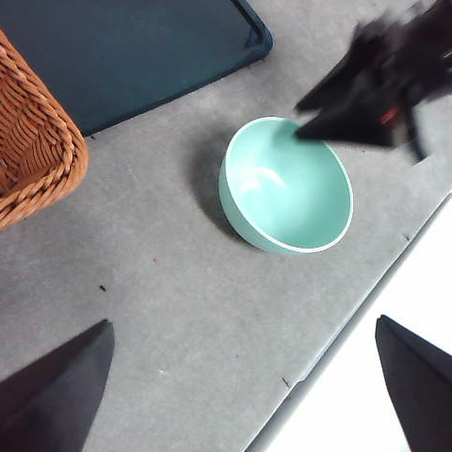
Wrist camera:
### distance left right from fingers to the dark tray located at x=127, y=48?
The sideways correction needed to align the end effector with the dark tray located at x=127, y=48 is 10.7 centimeters left.

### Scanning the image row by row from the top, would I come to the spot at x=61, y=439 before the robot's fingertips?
No.

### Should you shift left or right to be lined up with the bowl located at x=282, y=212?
To bring the tool in line with the bowl located at x=282, y=212, nudge it right.

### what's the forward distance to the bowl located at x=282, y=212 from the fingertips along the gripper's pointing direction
Looking down the gripper's axis, the fingertips are behind the bowl located at x=282, y=212 by 26.8 centimeters.

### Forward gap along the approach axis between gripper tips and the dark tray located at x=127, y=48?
Along the gripper's pointing direction, the dark tray located at x=127, y=48 lies ahead of the fingertips by 30.9 centimeters.

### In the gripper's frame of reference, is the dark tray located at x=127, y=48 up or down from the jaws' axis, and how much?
The up/down move of the end effector in its own frame that lines it up with the dark tray located at x=127, y=48 is 8.6 centimeters up.

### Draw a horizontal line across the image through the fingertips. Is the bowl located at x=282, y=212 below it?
No.

